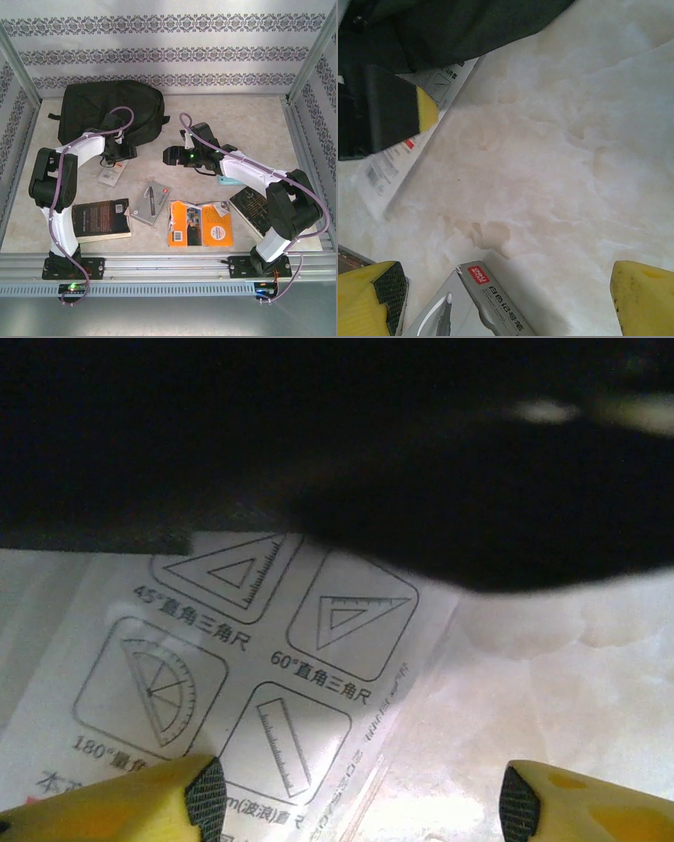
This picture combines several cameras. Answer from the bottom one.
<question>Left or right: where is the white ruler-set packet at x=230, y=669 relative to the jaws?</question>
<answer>The answer is left.</answer>
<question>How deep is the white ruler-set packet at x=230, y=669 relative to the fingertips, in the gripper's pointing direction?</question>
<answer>Looks like 1.5 centimeters.</answer>
